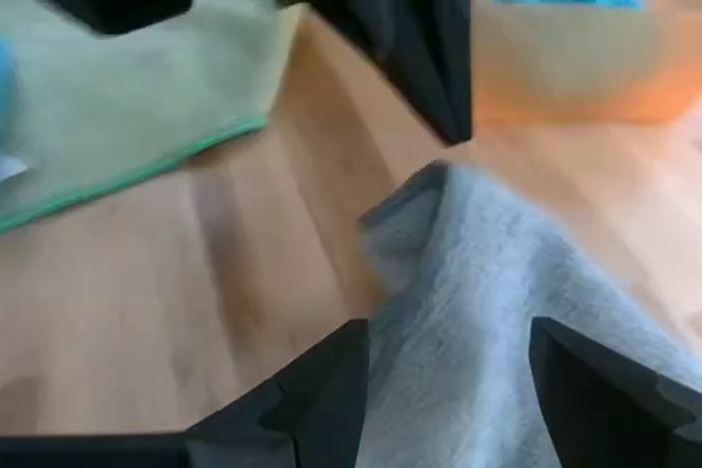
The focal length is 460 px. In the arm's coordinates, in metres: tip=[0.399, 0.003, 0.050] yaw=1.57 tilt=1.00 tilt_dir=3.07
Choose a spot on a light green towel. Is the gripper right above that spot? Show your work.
Light green towel: at (124, 100)
Where the gripper would land: (422, 420)
Gap right in the picture ≈ -0.144 m
Gap up in the picture ≈ 0.143 m
Picture right, in the arm's axes = (cos(yaw), sin(yaw)) = (cos(1.57), sin(1.57)) = (0.001, 1.000)
Picture up, in the arm's axes = (-sin(yaw), cos(yaw)) = (-1.000, 0.001)
Move = gap right * picture right + gap up * picture up = -0.144 * (0.001, 1.000) + 0.143 * (-1.000, 0.001) = (-0.143, -0.144) m
Target = tip + move = (0.399, 0.003) + (-0.143, -0.144) = (0.256, -0.141) m
Length of the move = sqrt((-0.143)^2 + (-0.144)^2) = 0.203 m
Lined up (within 0.02 m)? 0.203 >= 0.02, so no
